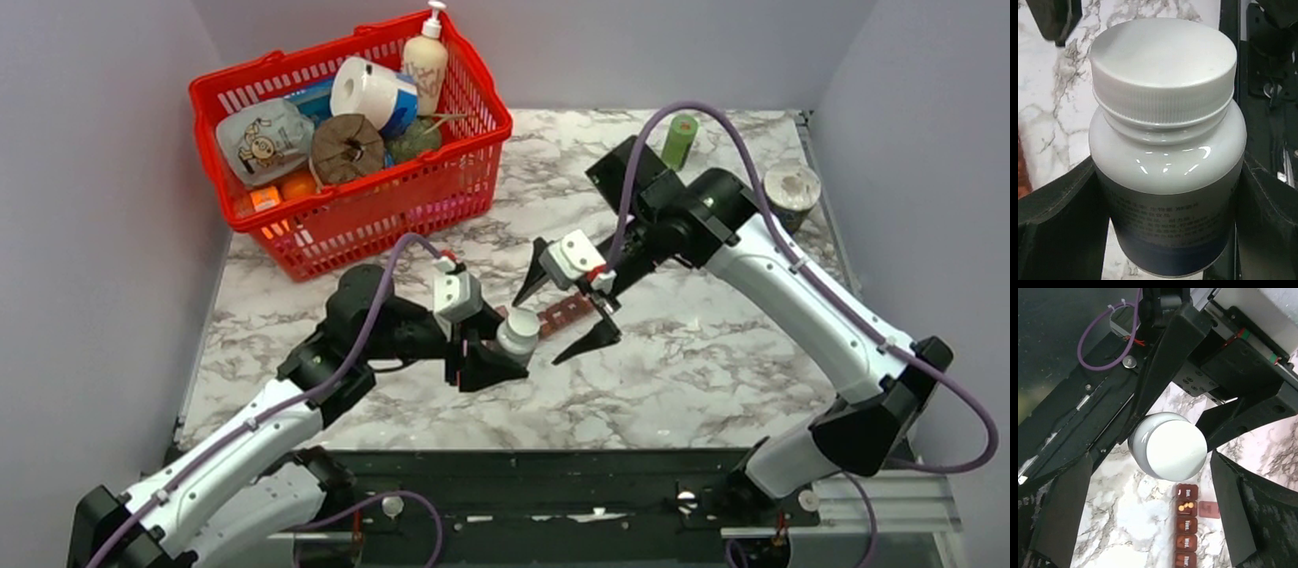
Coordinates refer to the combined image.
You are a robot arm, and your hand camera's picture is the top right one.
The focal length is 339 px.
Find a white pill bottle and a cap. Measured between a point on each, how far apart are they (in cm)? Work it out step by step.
White pill bottle: at (1167, 153), depth ≈ 8.8 cm
Cap: at (1162, 72), depth ≈ 7.9 cm
Offset across the image ≈ 2.0 cm
Depth offset = 8.8 - 7.9 = 0.9 cm
Straight-line distance = sqrt(offset across the image^2 + depth offset^2) = sqrt(2.0^2 + 0.9^2) = 2.2 cm
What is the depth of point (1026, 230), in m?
0.067
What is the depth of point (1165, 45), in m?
0.089
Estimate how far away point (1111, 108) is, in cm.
8.2
